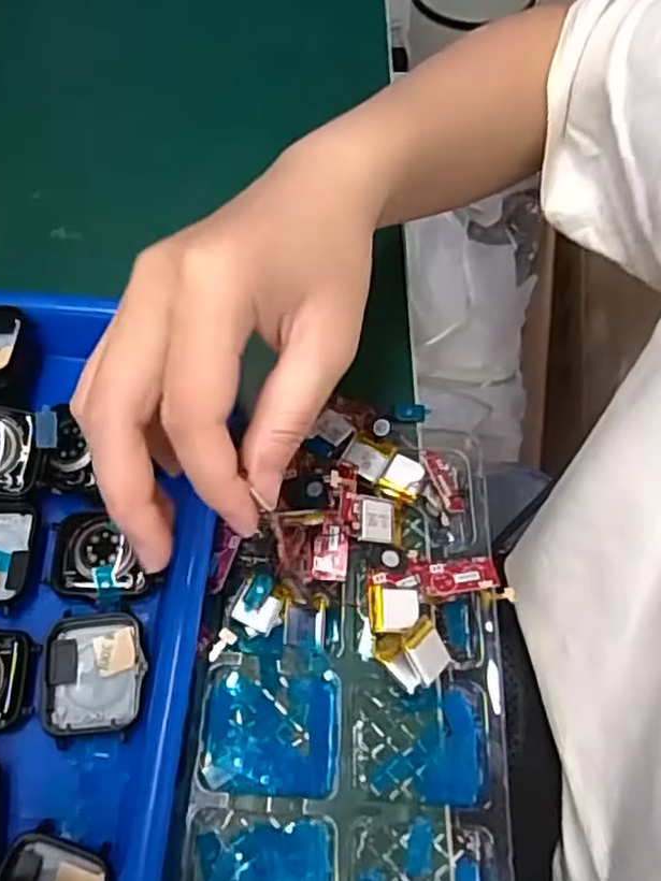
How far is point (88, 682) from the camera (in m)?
0.262
